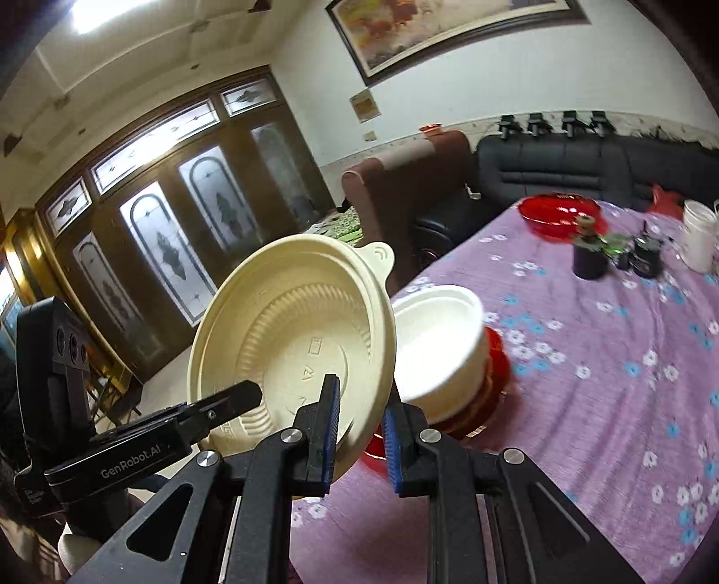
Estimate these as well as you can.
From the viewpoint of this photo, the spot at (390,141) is 2.10 meters away.
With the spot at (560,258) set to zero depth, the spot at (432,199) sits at 1.10 meters.
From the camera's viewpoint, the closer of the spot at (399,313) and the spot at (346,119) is the spot at (399,313).
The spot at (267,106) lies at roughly 2.50 meters from the camera.
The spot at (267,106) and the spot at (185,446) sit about 3.59 meters from each other.
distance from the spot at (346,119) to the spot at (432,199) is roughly 1.60 meters
